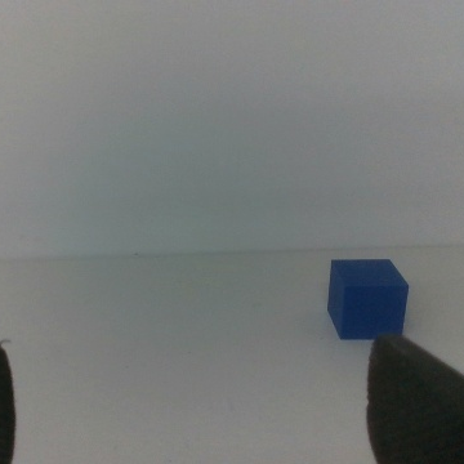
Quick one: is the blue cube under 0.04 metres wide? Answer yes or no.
no
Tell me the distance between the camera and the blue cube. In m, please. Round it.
approx. 0.46 metres
